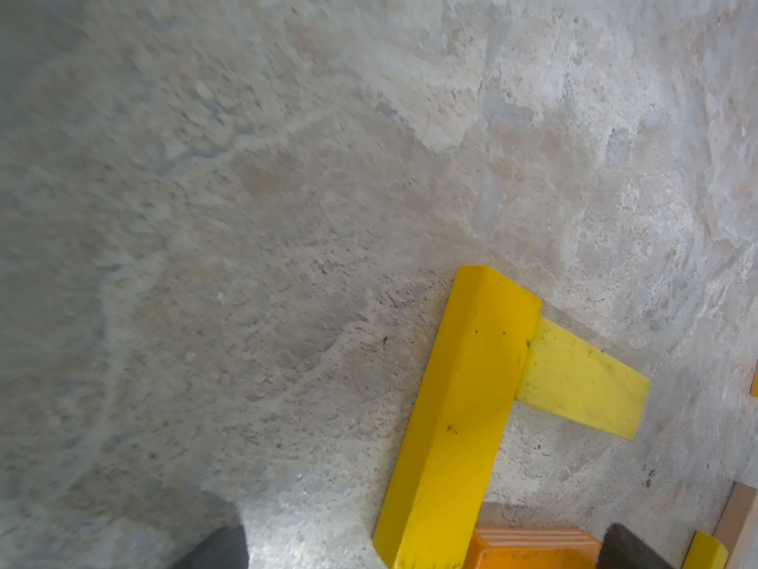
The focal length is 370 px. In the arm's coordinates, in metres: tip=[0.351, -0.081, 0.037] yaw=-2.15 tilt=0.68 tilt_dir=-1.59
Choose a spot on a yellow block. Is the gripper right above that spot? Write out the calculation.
Yellow block: at (464, 401)
Going straight down, the gripper lands at: (396, 511)
Offset right in the picture ≈ 0.020 m
Offset up in the picture ≈ 0.028 m
Picture right, in the arm's axes = (cos(yaw), sin(yaw)) = (cos(-2.15), sin(-2.15)) = (-0.547, -0.837)
Picture up, in the arm's axes = (-sin(yaw), cos(yaw)) = (0.837, -0.547)
Move = offset right · picture right + offset up · picture up = 0.020 · (-0.547, -0.837) + 0.028 · (0.837, -0.547) = (0.012, -0.032) m
Target = tip + move = (0.351, -0.081) + (0.012, -0.032) = (0.363, -0.113) m
Length of the move = √(0.012² + (-0.032)²) = 0.034 m
Lined up (within 0.02 m)? 0.034 ≥ 0.02, so no
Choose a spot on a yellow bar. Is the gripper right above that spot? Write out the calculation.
Yellow bar: at (708, 555)
Going straight down, the gripper lands at: (396, 511)
Offset right in the picture ≈ 0.244 m
Offset up in the picture ≈ -0.116 m
Picture right, in the arm's axes = (cos(yaw), sin(yaw)) = (cos(-2.15), sin(-2.15)) = (-0.547, -0.837)
Picture up, in the arm's axes = (-sin(yaw), cos(yaw)) = (0.837, -0.547)
Move = offset right · picture right + offset up · picture up = 0.244 · (-0.547, -0.837) + (-0.116) · (0.837, -0.547) = (-0.231, -0.141) m
Target = tip + move = (0.351, -0.081) + (-0.231, -0.141) = (0.120, -0.222) m
Length of the move = √((-0.231)² + (-0.141)²) = 0.271 m
Lined up (within 0.02 m)? 0.271 ≥ 0.02, so no
